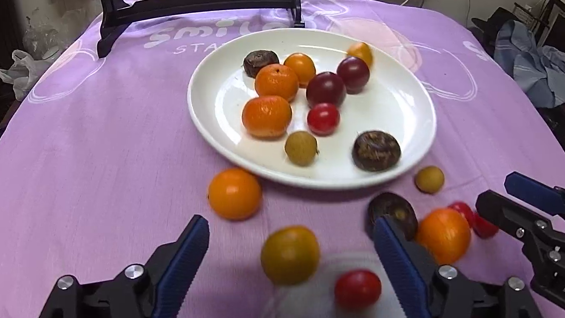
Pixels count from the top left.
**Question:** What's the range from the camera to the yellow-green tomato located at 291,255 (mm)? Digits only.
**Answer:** 147

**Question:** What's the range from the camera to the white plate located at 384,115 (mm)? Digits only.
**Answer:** 271

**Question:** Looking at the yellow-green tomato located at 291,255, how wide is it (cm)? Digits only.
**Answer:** 3.8

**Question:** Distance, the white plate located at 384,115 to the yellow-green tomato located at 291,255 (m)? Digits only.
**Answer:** 0.190

